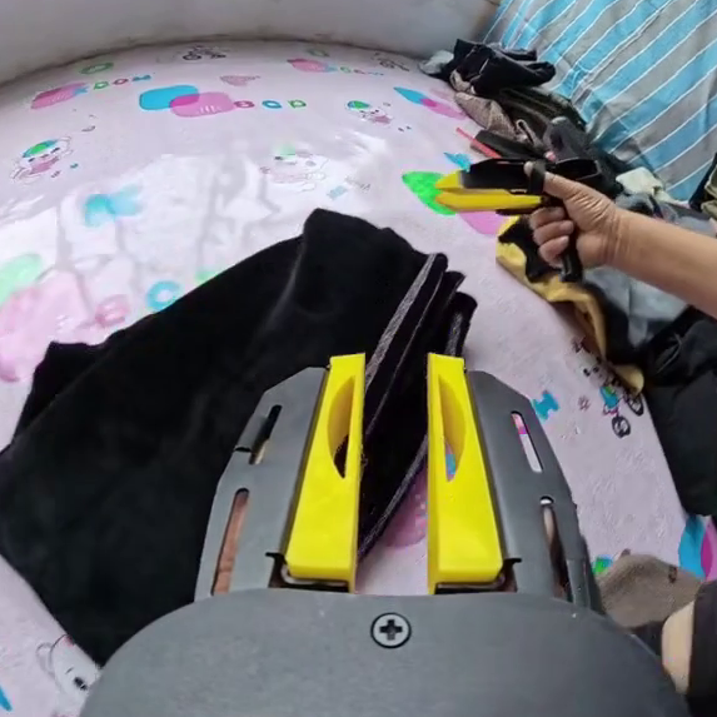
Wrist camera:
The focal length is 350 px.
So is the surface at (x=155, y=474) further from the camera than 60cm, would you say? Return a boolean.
false
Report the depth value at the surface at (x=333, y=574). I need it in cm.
6.2cm
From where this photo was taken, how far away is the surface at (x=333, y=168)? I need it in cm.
61.0cm
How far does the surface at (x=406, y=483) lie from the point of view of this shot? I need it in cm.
28.7cm
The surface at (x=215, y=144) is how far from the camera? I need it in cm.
58.7cm
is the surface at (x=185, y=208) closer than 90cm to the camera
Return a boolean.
true
